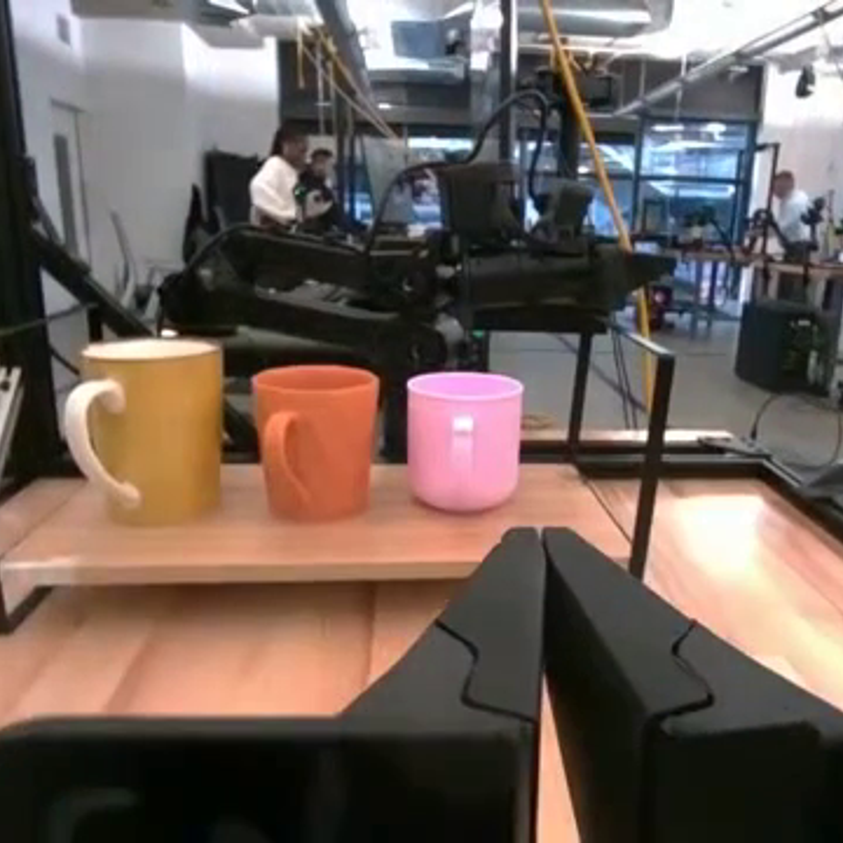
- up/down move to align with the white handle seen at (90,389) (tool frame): 87 mm down
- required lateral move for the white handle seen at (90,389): left
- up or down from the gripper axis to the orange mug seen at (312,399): down
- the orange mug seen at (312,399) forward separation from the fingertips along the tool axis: 378 mm
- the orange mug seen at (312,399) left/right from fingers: 118 mm to the left
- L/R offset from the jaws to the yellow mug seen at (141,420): 228 mm to the left
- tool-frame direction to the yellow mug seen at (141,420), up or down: down
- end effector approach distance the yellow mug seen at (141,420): 367 mm
